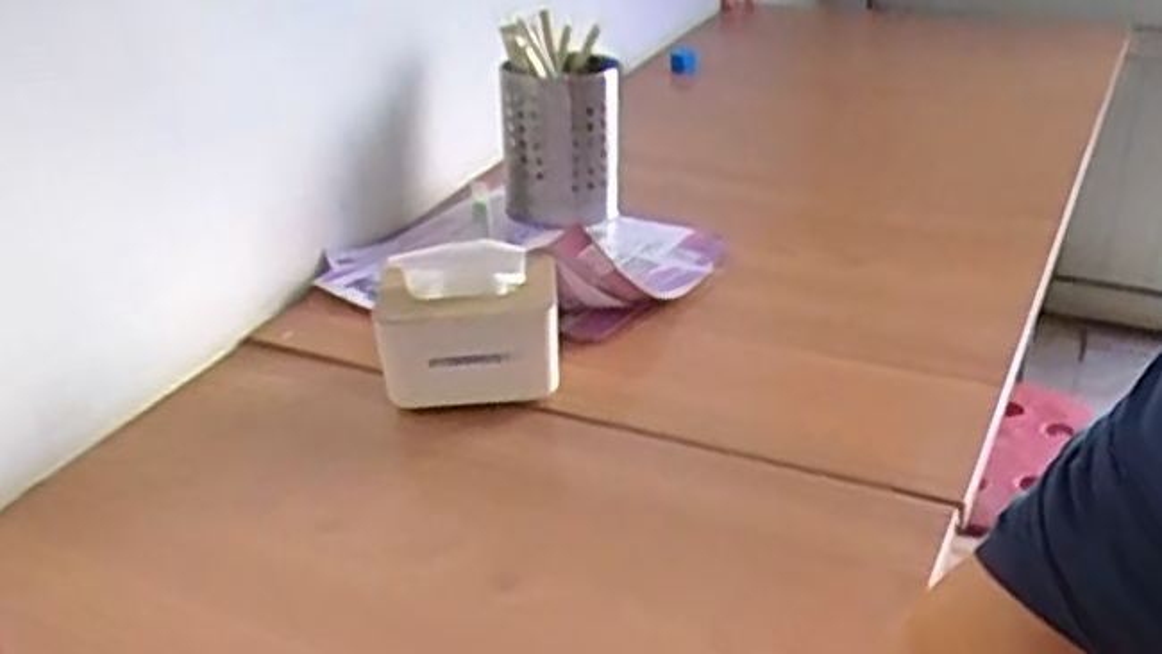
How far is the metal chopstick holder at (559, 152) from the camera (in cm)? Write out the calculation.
Edges: (593, 56), (592, 224)
Actual size: about 17.2 cm
Apparent size = sqrt((593 - 592)^2 + (224 - 56)^2) = 168 px
Focal length: about 1180 px
Depth = focal length * actual size / apparent size = 1180 * 17.2 / 168 = 120.8 cm
